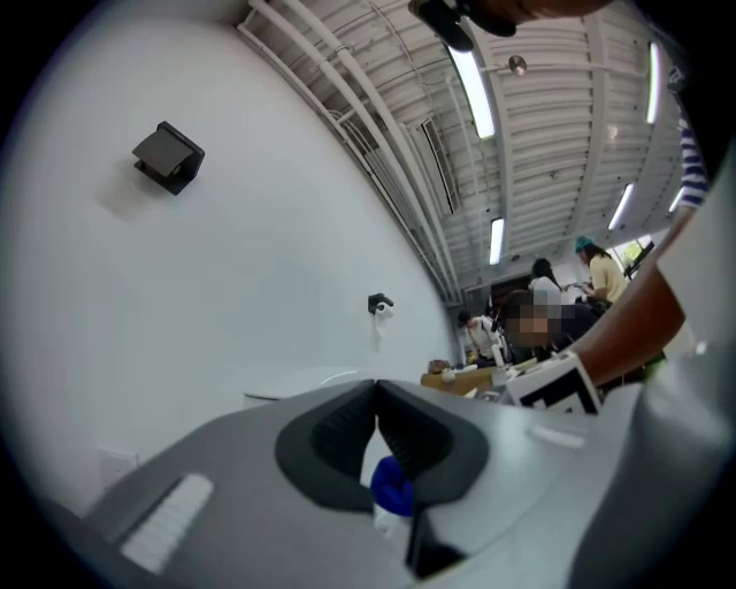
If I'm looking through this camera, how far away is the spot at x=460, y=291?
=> About 150.2 in from the camera.
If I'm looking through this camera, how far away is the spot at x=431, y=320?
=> About 94.4 in from the camera.
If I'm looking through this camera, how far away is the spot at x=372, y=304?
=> About 40.2 in from the camera.
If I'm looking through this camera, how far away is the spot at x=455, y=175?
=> About 73.9 in from the camera.
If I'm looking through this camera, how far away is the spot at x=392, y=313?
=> About 40.6 in from the camera.
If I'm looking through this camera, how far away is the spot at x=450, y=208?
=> About 82.8 in from the camera.
